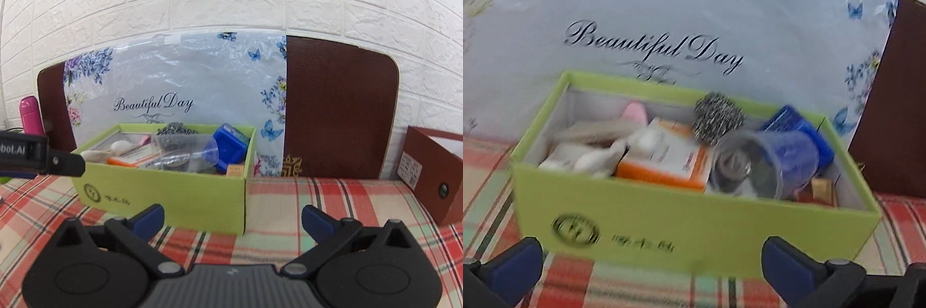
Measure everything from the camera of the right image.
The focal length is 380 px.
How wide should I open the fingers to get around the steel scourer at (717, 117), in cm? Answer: 4.7 centimetres or so.
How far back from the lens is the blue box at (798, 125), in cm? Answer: Roughly 32.9 centimetres.
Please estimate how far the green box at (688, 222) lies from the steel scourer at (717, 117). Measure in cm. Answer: Close to 10.9 centimetres.
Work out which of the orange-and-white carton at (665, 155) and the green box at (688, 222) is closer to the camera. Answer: The nearer one is the green box.
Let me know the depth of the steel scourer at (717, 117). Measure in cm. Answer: 32.8 centimetres, roughly.
